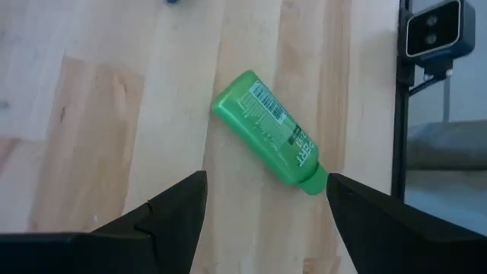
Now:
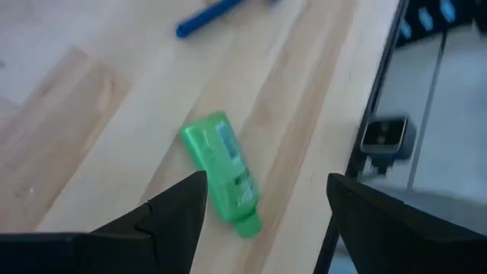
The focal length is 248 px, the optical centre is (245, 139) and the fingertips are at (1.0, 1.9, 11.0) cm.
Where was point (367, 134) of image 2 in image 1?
[411, 36]
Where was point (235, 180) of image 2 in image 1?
[288, 140]
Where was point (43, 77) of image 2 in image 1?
[52, 101]
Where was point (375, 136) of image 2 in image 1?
[422, 36]
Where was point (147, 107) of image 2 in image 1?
[168, 95]
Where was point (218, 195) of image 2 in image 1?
[276, 161]
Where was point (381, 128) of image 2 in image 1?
[427, 23]
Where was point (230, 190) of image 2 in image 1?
[287, 152]
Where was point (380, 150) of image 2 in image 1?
[432, 52]
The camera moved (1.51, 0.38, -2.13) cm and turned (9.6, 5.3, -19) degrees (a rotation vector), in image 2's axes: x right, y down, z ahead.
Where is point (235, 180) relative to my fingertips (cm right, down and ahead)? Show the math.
Match in image 1: (288, 140)
Lens distortion: small
With the camera's turn undone = (288, 140) rotated by (-9.6, -5.3, 19) degrees = (256, 191)
Disparity in x = 256 - 235 = 21 px
Pixels from centre = 256 - 245 = 11 px
Depth = (focal length * move right - pixels from centre * move ahead) / disparity = (248 * 1.51 - 11 * (-2.13)) / 21 = (374.48 - (-23.43)) / 21 = 397.91 / 21 = 18.9 cm
Right of the camera = (x - centre x) * depth / focal length = (235 - 245) * 18.9 / 248 = -0.8 cm
Down from the camera = (y - centre y) * depth / focal length = (180 - 139) * 18.9 / 248 = 3.1 cm
From the fingertips = (right, down, depth) - fingertips = (-0.8, 3.1, 18.9) - (1.0, 1.9, 11.0) = (-1.8, 1.2, 7.9) cm
If I closed now, would that point be between the fingertips? no
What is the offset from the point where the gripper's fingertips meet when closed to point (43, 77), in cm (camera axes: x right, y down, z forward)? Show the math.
Match in image 1: (52, 101)
Lens distortion: small
With the camera's turn undone = (52, 101) rotated by (-9.6, -5.3, 19) degrees = (38, 74)
Disparity in x = 38 - 43 = -5 px, too small to triangulate
Depth ≈ 14.7 cm
Right of the camera ≈ -12.2 cm
Down from the camera ≈ -3.7 cm
From the fingertips = (right, down, depth) - fingertips = (-12.2, -3.7, 14.7) - (1.0, 1.9, 11.0) = (-13.2, -5.6, 3.7) cm
If I closed now, would that point be between the fingertips? no
